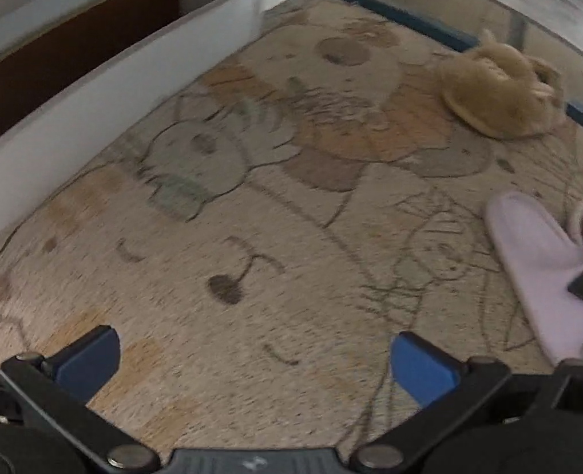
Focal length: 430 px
Distance (the surface at (71, 197), the surface at (221, 343)): 185 mm
farthest of the surface at (71, 197) and the surface at (420, 23): the surface at (420, 23)
the surface at (244, 186) range from camera: 378 mm
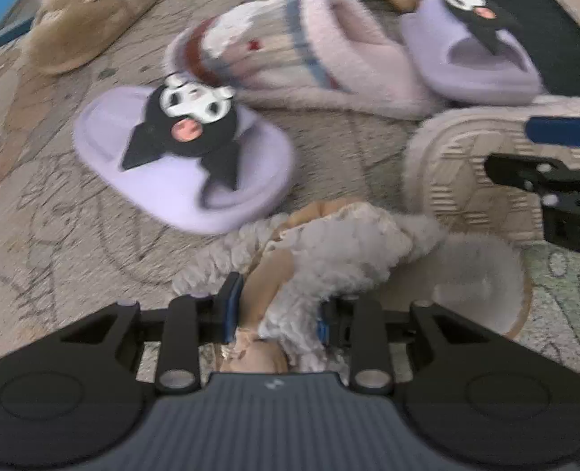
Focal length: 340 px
Distance (the surface at (149, 306), the surface at (504, 215)): 260 mm
farthest of the surface at (504, 215) and the surface at (367, 259): the surface at (504, 215)
the surface at (350, 253) range from camera: 132 mm
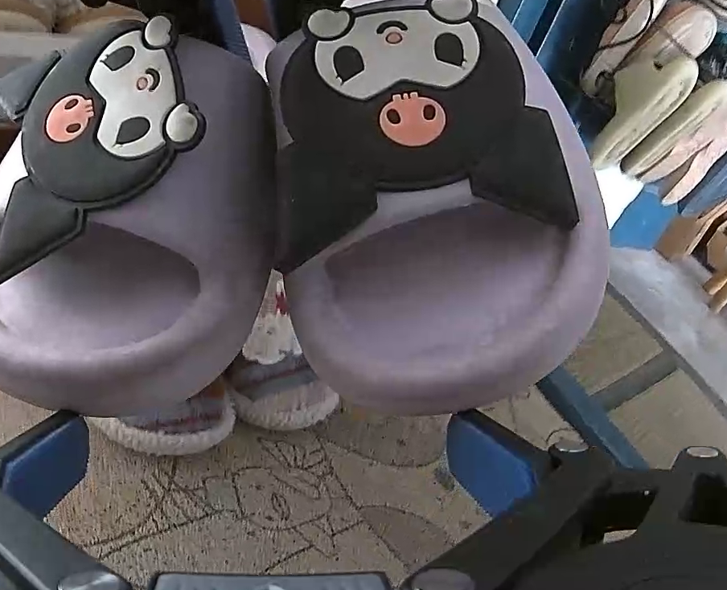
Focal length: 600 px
Distance (the surface at (210, 512), the surface at (293, 548)): 69 mm
farthest of the surface at (450, 86) and the surface at (687, 59): the surface at (687, 59)
the surface at (363, 559) range from camera: 446 mm
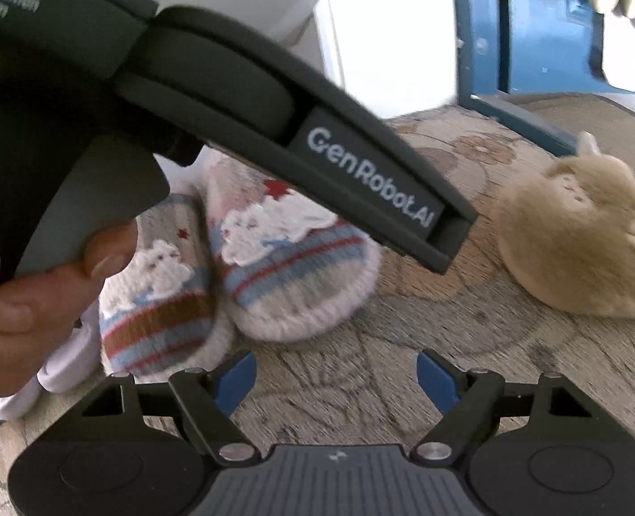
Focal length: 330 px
Distance (the surface at (130, 236), the surface at (85, 280)): 20 mm
farthest of the surface at (100, 302) and the surface at (85, 280): the surface at (100, 302)
the surface at (613, 251) range from camera: 148 mm
